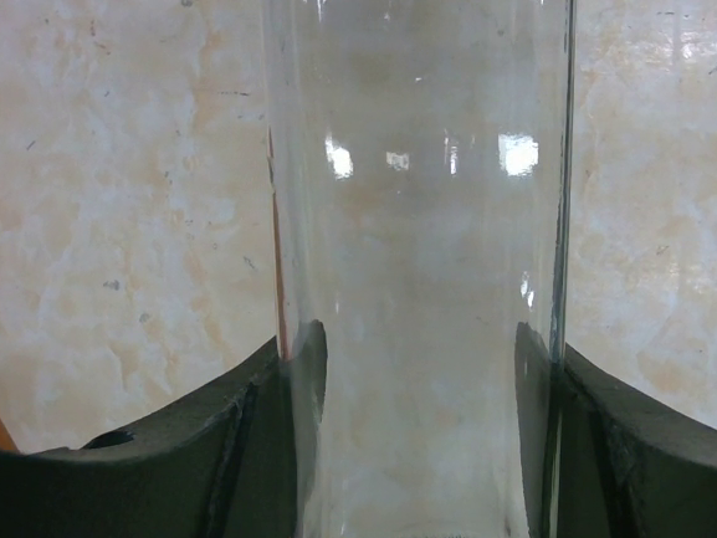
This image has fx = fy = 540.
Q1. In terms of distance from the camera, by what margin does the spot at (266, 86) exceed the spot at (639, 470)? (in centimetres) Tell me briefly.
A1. Estimated 20.4cm.

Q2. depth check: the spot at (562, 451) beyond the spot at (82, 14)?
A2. No.

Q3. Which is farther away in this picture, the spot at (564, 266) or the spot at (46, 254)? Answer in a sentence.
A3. The spot at (46, 254) sits farther back.

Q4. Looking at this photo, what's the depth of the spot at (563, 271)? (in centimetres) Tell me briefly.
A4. Maybe 23.9cm.

